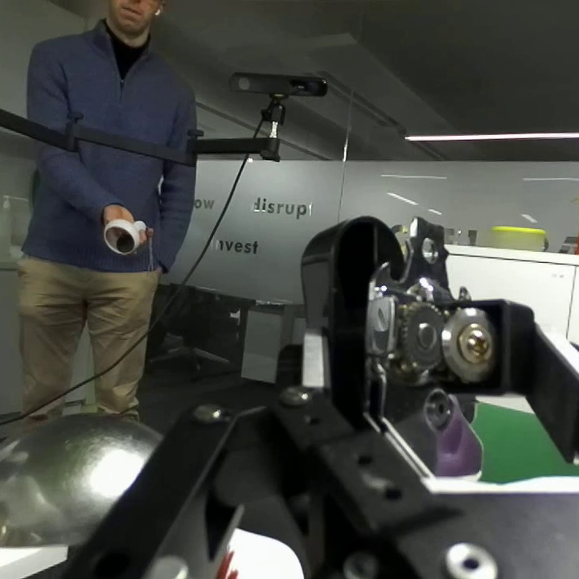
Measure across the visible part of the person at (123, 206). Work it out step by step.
Real size ≈ 51.7 cm
Endpoints: (32, 203), (192, 209)
Apparent size = sqrt((192 - 32)^2 + (209 - 203)^2) = 160 px
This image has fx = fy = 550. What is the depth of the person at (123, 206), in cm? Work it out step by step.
Depth = focal length * real size / apparent size = 550 * 51.7 / 160 = 177.7 cm
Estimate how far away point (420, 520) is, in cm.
7.8
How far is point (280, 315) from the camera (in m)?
4.418
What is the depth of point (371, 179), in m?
2.405
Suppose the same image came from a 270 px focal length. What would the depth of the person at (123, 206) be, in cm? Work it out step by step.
Depth = focal length * real size / apparent size = 270 * 51.7 / 160 = 87.2 cm
